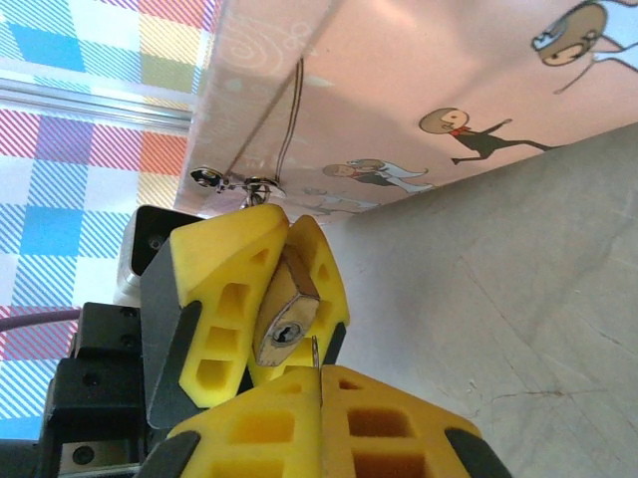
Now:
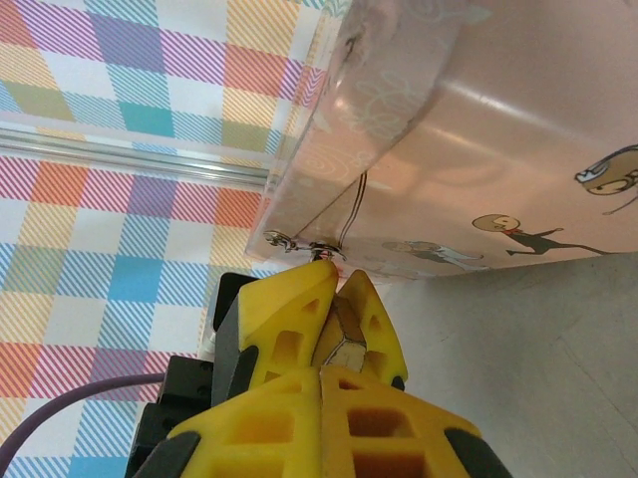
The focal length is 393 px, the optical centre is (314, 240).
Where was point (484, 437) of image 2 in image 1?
[395, 357]
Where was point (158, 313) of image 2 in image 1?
[80, 267]
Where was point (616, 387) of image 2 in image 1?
[503, 297]
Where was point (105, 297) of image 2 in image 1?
[16, 251]
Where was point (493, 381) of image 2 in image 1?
[404, 305]
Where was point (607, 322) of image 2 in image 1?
[500, 237]
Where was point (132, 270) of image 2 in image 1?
[47, 222]
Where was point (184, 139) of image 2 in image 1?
[98, 75]
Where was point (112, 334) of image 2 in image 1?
[28, 290]
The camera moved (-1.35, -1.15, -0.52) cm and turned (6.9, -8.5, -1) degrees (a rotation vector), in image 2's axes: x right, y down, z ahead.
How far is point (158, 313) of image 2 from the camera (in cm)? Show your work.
Same point in image 1: (80, 267)
Lens distortion: small
Corrected for the turn = (80, 267) rotated by (-6.9, 8.5, 1) degrees = (150, 308)
Parallax in x = 150 - 158 = -8 px, too small to triangulate
Depth ≈ 74.2 cm
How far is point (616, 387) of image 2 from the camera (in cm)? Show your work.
Same point in image 1: (503, 297)
Lens distortion: small
Corrected for the turn = (503, 297) rotated by (-6.9, 8.5, 1) degrees = (586, 358)
Parallax in x = 586 - 616 = -30 px
Pixels from centre = 586 - 314 = 272 px
Depth = (focal length * move right - pixels from centre * move ahead) / parallax = (393 * (-1.35) - 272 * (-0.52)) / (-30) = (-530.55 - (-141.44)) / (-30) = -389.11 / (-30) = 13.0 cm
